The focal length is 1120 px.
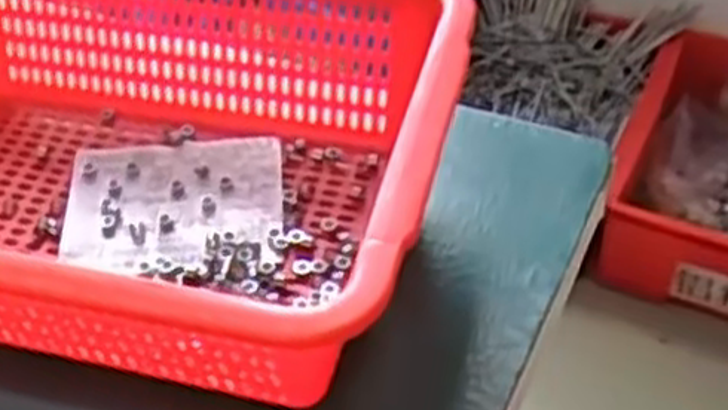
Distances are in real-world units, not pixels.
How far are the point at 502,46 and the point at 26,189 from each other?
1259 mm

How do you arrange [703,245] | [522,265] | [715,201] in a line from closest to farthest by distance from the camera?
[522,265] < [703,245] < [715,201]

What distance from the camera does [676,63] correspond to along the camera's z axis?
1603 millimetres

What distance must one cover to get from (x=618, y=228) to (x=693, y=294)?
0.136m

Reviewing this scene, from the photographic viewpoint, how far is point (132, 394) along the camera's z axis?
0.470 m

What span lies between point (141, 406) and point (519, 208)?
20.7 centimetres

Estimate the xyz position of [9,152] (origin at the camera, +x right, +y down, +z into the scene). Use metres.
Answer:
(-0.192, -0.028, 0.592)

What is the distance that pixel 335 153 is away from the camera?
0.574 metres

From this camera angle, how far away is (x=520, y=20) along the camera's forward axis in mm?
1809

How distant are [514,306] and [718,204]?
1178 millimetres

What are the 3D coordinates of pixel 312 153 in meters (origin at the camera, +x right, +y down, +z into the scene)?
(-0.026, -0.026, 0.575)

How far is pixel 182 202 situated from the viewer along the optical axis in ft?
1.821

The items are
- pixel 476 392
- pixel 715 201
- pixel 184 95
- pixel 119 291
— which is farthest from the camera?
pixel 715 201

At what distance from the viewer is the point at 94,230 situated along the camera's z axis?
0.546m

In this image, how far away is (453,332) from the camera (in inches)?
19.63

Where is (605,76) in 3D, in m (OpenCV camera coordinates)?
(0.356, -0.192, 1.688)

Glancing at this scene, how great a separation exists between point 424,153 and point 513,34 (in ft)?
4.523

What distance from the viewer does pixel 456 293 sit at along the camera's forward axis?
516mm

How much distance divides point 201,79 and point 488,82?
111.5 centimetres

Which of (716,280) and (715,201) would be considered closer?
(716,280)

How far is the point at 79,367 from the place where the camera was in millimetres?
480

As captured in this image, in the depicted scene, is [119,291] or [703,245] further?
[703,245]

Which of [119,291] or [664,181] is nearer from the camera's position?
[119,291]
